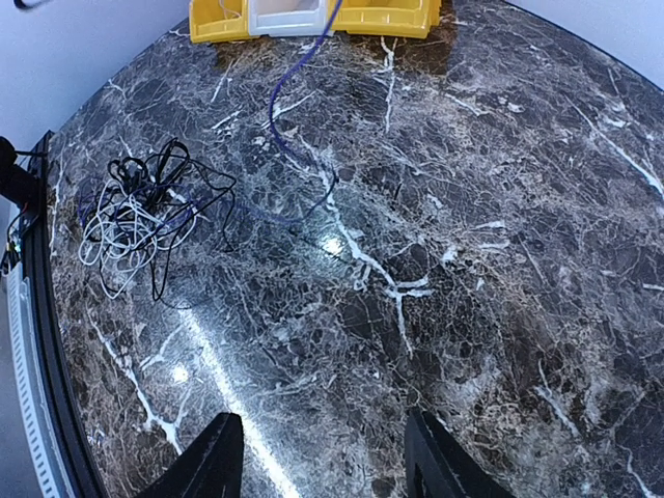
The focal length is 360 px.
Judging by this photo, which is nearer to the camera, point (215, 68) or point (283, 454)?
point (283, 454)

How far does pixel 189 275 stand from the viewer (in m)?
0.31

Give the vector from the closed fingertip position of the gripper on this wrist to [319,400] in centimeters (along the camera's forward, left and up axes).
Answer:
(14.1, 0.3, -5.4)

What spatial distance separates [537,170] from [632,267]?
0.362ft

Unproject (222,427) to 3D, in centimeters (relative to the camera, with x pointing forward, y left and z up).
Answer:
(8.2, 2.6, -4.6)

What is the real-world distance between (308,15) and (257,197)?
243 mm

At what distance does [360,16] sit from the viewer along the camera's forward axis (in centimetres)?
34.0

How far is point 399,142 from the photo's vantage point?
0.30 meters

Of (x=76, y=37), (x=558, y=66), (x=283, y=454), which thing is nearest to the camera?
(x=283, y=454)

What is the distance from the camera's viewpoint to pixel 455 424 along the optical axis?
20.1 cm

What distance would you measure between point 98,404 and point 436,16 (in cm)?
54.9

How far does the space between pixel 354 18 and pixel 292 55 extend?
0.325 feet

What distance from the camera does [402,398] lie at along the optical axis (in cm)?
21.8

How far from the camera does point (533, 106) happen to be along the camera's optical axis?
0.28 m

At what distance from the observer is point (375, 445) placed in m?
0.21

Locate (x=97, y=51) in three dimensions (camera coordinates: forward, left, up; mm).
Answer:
(567, 476, 420)

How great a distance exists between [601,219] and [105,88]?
2.649 feet

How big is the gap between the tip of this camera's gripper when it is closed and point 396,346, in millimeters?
150

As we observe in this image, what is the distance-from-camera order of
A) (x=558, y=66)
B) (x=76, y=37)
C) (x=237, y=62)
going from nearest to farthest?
(x=558, y=66) < (x=237, y=62) < (x=76, y=37)

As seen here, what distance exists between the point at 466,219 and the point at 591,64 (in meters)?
0.26

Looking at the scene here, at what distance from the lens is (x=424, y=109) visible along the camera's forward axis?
0.31m

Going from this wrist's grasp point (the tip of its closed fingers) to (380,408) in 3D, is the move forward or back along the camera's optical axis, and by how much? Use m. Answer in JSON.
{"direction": "forward", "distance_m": 0.127}

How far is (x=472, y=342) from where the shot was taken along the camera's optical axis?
0.718 ft

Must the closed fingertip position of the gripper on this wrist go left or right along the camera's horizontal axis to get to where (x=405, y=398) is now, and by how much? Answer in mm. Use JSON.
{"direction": "right", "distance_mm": 55}

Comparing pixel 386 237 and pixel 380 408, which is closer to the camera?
pixel 380 408

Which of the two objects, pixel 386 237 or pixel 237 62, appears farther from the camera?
pixel 237 62

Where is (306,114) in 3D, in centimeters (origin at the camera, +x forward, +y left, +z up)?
(35.0, 1.6, 14.0)
